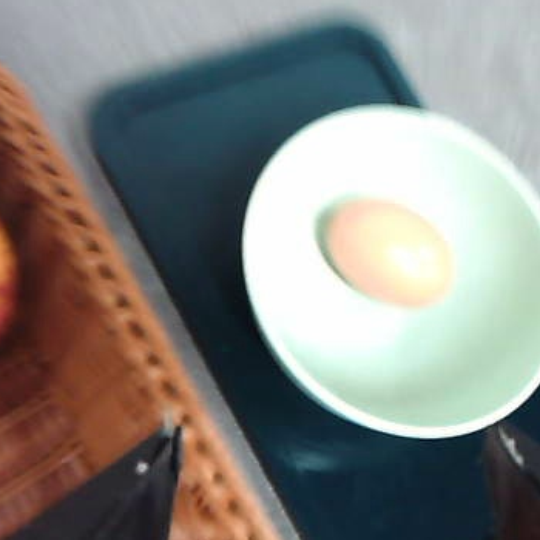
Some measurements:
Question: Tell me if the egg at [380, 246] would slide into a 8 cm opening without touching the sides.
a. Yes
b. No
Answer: a

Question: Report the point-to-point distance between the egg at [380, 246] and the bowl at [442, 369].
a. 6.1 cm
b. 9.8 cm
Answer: a

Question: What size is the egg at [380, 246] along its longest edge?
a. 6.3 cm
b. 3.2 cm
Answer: a

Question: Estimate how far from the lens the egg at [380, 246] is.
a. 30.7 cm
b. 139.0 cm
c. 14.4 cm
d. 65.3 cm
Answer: a

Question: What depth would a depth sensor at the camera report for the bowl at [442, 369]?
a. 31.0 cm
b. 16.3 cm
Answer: a

